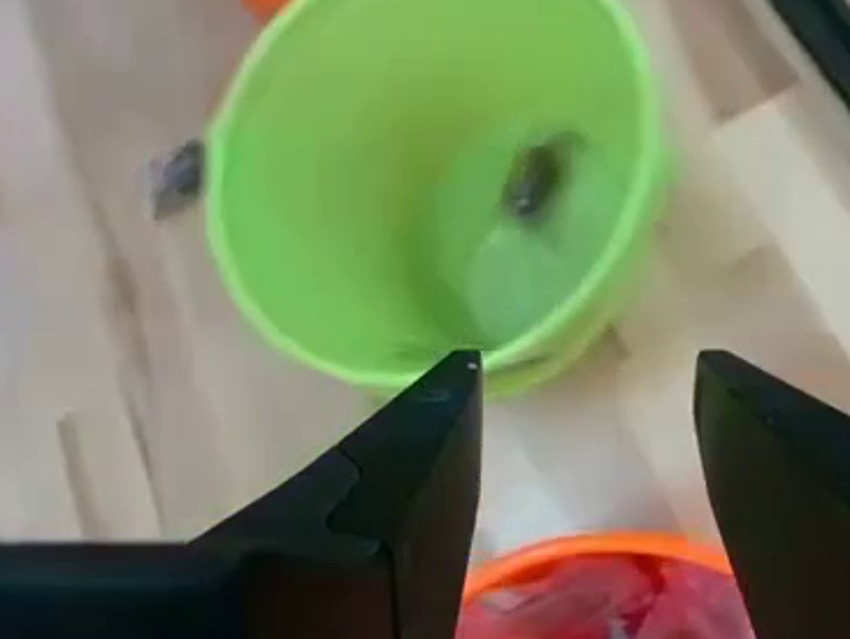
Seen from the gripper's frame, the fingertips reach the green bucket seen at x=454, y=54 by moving 4.2 cm left, 3.0 cm up and 20.6 cm forward.
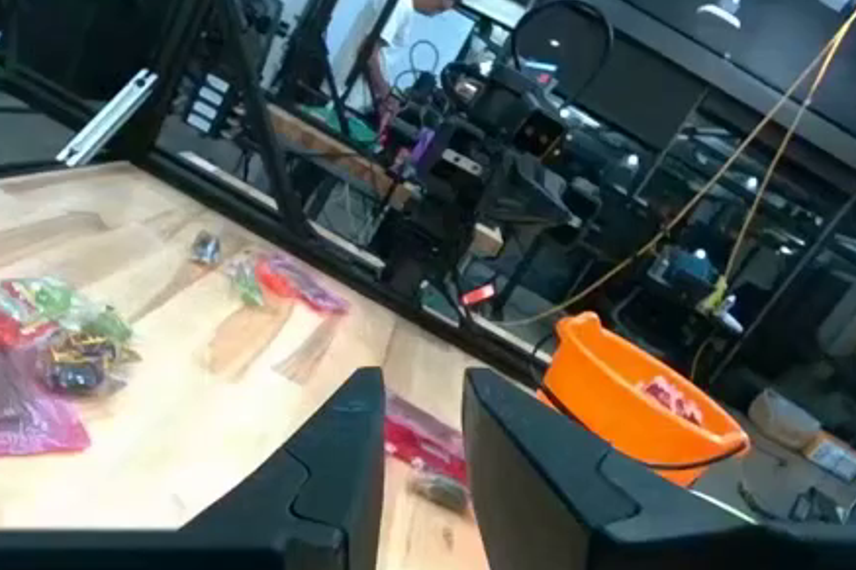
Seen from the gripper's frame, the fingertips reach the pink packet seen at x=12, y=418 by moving 19.2 cm left, 11.2 cm down and 17.8 cm forward.
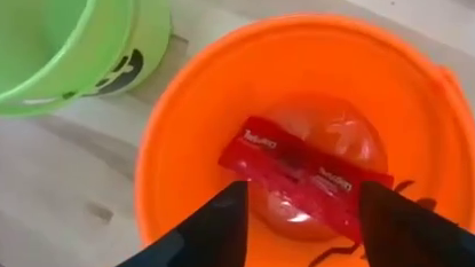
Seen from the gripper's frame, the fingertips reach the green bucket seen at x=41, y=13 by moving 19.5 cm left, 4.7 cm up and 20.8 cm forward.
